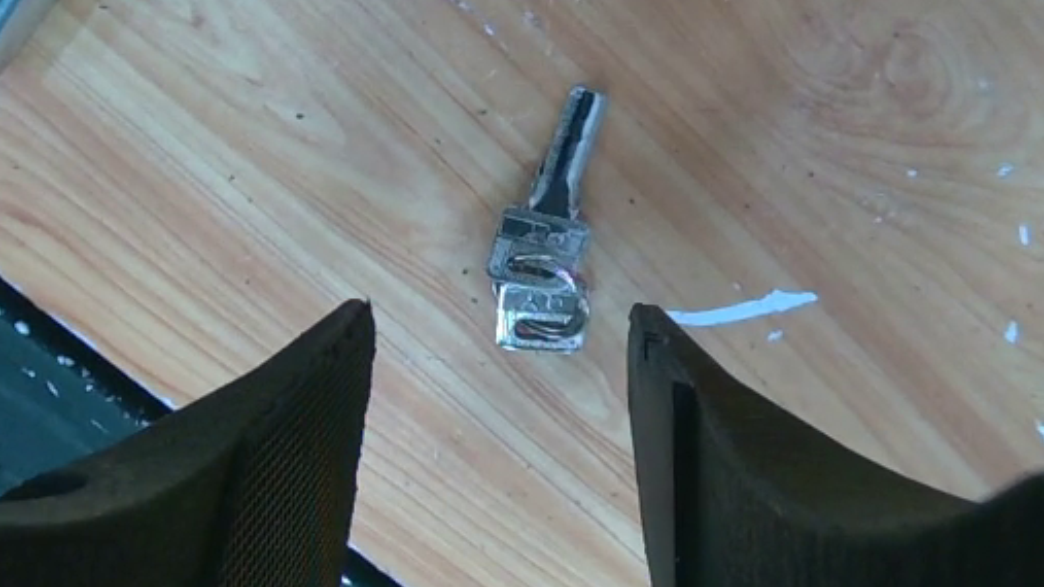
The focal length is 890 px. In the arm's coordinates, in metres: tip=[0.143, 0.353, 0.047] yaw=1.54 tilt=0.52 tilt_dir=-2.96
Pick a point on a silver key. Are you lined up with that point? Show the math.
Silver key: pixel (542, 231)
Spot straight below the gripper: (521, 268)
Gap right in the image ≈ 0.004 m
Gap up in the image ≈ 0.007 m
Image right, in the arm's axes = (cos(yaw), sin(yaw)) = (cos(1.54), sin(1.54)) = (0.031, 1.000)
Image up, in the arm's axes = (-sin(yaw), cos(yaw)) = (-1.000, 0.031)
Move = gap right · image right + gap up · image up = 0.004 · (0.031, 1.000) + 0.007 · (-1.000, 0.031) = (-0.007, 0.004) m
Target = tip + move = (0.143, 0.353) + (-0.007, 0.004) = (0.136, 0.357) m
Length of the move = √((-0.007)² + 0.004²) = 0.008 m
Lined up (within 0.02 m)? 0.008 < 0.02, so yes
